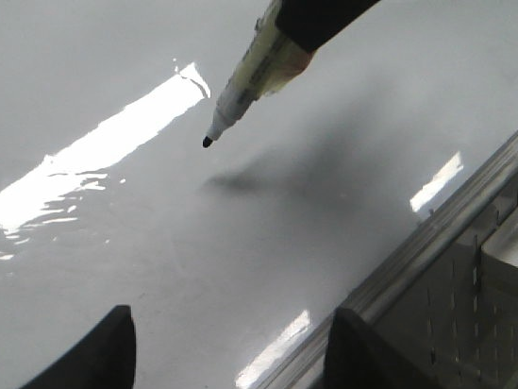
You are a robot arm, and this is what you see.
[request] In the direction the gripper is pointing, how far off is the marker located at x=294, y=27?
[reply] Still 10.7 centimetres.
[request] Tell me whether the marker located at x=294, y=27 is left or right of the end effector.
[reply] I'd say right.
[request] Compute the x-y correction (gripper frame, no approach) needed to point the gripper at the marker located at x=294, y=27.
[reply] Move the gripper 2.8 centimetres right and 7.4 centimetres up.
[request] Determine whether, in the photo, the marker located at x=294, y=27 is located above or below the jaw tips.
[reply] The marker located at x=294, y=27 appears above the jaw tips in the photo.
